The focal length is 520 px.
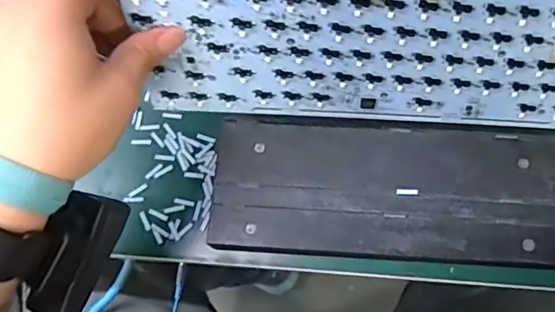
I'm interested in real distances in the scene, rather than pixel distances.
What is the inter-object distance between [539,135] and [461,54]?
0.107m

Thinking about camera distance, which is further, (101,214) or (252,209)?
(252,209)

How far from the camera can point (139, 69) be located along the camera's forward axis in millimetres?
288

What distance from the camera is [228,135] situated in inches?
14.98

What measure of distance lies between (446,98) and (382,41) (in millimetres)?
66

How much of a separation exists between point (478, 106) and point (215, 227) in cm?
19.8

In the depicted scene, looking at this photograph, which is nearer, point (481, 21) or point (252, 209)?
point (481, 21)

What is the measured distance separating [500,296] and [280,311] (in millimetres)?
574

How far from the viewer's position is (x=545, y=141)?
1.171 ft

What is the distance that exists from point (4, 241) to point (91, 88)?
0.266 feet

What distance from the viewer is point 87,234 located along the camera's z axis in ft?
0.954

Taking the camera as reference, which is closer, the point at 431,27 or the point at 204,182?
the point at 431,27

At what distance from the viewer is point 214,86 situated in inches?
13.55

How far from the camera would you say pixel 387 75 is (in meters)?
0.324

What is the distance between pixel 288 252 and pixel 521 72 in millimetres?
193

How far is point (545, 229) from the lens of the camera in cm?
33.7

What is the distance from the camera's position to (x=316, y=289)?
3.409ft

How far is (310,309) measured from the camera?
1032 millimetres

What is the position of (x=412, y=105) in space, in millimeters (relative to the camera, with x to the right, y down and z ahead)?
(92, -34, 341)

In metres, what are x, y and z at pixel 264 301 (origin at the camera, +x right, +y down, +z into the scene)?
(-0.025, 0.283, 1.023)

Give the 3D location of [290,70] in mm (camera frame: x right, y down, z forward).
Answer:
(9, -54, 327)
